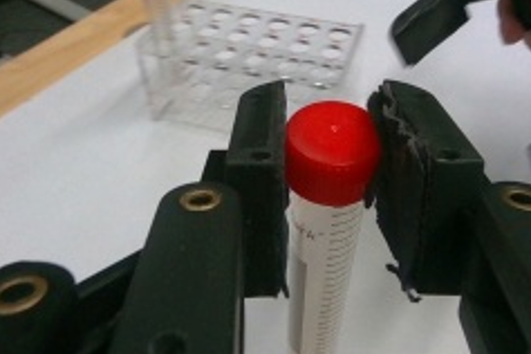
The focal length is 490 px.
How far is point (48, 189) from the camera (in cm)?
34.6
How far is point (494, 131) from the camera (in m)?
0.38
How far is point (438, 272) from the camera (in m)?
0.08
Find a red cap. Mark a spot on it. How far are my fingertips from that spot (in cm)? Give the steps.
Where the fingertips would meet: pixel (328, 140), depth ≈ 11.4 cm
Red cap: pixel (330, 131), depth ≈ 9.6 cm
Forward = object depth - fingertip depth = 9.6 - 11.4 = -1.8 cm
Right of the fingertips ≈ -0.1 cm
Down from the fingertips ≈ -0.3 cm
Distance = sqrt(forward^2 + right^2 + down^2) = sqrt((-1.8)^2 + (-0.1)^2 + (-0.3)^2) = 1.8 cm
